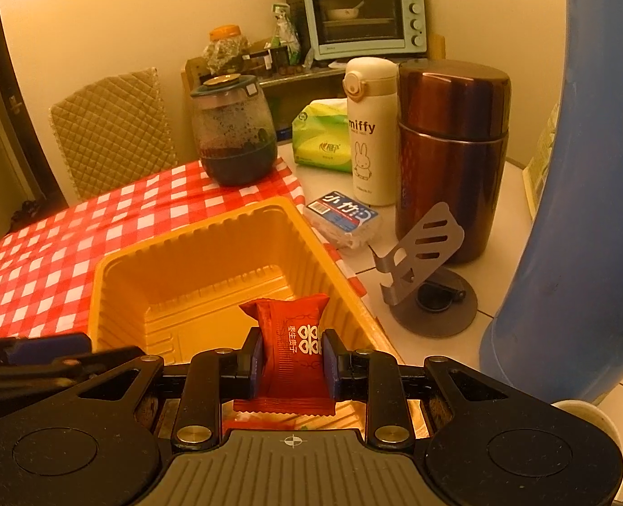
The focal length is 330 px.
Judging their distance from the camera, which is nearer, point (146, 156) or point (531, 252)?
point (531, 252)

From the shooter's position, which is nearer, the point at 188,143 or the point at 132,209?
the point at 132,209

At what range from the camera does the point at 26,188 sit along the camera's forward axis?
227.7cm

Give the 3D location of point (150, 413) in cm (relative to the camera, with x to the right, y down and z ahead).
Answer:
(-3.9, 3.9, 6.9)

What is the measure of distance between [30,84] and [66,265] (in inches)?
45.96

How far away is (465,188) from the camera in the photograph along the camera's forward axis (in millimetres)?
283

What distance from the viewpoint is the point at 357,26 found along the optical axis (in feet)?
3.193

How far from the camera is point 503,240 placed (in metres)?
0.361

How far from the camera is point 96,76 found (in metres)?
1.002

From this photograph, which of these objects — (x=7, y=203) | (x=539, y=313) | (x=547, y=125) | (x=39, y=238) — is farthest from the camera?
(x=7, y=203)

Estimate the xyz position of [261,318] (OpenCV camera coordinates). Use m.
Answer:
(-0.020, 0.027, 0.137)

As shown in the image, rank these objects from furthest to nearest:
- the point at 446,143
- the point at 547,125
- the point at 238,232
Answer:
the point at 547,125
the point at 238,232
the point at 446,143

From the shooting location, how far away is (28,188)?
2.292 meters

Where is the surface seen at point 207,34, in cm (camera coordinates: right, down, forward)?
(-38.7, -84.7, 106.1)

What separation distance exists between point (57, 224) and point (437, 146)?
2.166ft

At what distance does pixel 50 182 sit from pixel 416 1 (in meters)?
3.284

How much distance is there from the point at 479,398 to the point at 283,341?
0.258 ft

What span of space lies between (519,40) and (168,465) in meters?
1.074

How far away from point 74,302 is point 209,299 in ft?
0.651

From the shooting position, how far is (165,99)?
45.78 inches

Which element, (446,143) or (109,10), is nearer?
(446,143)

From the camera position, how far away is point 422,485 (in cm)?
4.3

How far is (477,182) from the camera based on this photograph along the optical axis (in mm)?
277
